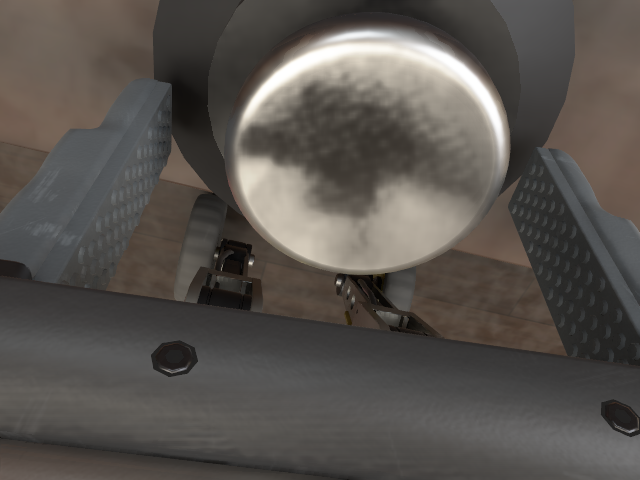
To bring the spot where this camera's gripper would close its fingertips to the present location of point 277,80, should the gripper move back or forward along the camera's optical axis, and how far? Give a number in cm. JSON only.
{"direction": "back", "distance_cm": 4.5}

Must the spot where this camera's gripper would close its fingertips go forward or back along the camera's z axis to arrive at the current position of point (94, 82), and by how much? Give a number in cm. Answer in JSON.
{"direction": "forward", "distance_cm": 3.9}

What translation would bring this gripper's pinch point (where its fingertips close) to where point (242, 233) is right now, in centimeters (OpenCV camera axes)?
(-16.8, 1.1, 101.7)

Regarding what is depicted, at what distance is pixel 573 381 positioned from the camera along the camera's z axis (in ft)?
0.221

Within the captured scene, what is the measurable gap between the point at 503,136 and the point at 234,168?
55mm

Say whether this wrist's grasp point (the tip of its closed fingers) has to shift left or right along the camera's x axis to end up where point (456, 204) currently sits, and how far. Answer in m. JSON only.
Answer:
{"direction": "right", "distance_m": 0.021}

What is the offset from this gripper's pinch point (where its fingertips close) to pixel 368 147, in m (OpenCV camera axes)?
(0.002, 0.006, -0.037)

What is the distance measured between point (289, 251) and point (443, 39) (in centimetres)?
5.6

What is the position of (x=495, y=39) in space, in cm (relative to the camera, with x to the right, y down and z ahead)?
(3.9, -4.5, 12.7)

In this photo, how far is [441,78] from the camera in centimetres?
10.4

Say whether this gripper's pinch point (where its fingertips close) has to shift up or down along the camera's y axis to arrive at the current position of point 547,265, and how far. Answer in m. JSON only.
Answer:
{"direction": "down", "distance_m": 0.030}

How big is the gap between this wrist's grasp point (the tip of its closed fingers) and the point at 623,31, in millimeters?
97

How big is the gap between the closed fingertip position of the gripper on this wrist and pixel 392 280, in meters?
0.876

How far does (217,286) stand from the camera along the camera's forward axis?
78.7cm

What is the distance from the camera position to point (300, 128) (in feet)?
0.365

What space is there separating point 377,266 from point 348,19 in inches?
2.19

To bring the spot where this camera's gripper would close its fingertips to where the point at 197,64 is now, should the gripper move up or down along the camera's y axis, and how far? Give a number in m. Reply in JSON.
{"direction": "up", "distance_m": 0.019}

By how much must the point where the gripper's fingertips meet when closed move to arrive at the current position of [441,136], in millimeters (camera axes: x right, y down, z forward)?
(16, 4, -39)

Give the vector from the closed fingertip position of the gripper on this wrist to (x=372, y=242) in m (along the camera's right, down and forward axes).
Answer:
(0.004, 0.025, -0.022)

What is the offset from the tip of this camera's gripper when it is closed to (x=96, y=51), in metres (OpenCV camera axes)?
(-0.080, -0.036, 0.032)
